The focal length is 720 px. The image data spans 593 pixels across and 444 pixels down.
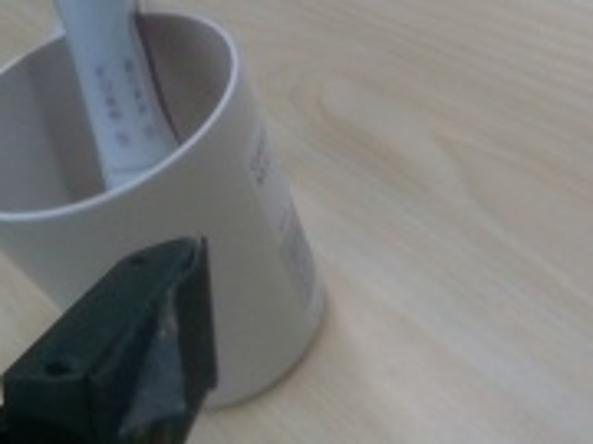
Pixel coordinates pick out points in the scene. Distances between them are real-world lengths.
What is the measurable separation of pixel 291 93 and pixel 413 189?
0.290 feet

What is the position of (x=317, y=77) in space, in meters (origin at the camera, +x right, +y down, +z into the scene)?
(0.011, -0.067, 0.332)

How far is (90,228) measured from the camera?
0.161 m

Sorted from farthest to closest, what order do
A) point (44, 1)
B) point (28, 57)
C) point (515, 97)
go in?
point (44, 1), point (515, 97), point (28, 57)

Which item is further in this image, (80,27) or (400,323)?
(400,323)

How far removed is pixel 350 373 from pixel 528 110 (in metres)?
0.134

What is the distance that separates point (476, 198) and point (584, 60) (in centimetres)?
8.9

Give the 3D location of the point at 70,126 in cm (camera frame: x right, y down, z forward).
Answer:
(-6.3, -2.7, 21.3)

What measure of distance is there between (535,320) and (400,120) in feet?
0.371

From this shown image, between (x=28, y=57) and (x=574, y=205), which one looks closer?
(x=28, y=57)

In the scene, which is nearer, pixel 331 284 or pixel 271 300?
pixel 271 300

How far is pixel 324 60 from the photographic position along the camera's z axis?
340 mm

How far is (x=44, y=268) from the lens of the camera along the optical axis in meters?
0.175

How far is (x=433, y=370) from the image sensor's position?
0.715 feet

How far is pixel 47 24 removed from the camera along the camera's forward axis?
0.434 metres

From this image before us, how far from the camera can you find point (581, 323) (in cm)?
21.4

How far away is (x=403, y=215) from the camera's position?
10.35 inches

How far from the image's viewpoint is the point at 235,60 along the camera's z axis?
17.6cm

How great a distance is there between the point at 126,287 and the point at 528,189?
0.200m

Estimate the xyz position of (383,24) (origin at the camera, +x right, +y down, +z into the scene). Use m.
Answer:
(0.043, -0.096, 0.347)

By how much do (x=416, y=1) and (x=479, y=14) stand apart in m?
0.035

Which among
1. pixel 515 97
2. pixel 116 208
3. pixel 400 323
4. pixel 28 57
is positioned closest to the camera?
pixel 116 208

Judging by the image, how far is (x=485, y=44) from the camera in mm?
316
